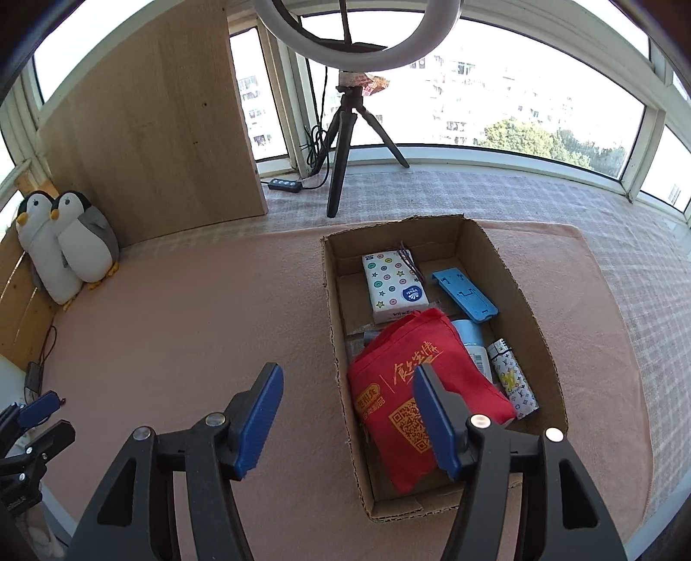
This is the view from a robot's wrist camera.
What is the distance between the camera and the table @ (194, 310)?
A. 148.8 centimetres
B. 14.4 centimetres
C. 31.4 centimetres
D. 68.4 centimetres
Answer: C
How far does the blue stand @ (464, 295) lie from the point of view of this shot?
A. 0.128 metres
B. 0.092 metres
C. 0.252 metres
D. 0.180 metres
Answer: C
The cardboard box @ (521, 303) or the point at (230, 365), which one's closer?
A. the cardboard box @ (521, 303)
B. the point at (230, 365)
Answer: A
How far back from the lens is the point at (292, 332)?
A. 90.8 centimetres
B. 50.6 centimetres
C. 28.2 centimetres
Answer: C
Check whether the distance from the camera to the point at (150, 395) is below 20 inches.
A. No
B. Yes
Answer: B
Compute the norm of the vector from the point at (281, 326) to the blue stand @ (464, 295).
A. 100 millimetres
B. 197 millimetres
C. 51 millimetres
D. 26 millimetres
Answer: B
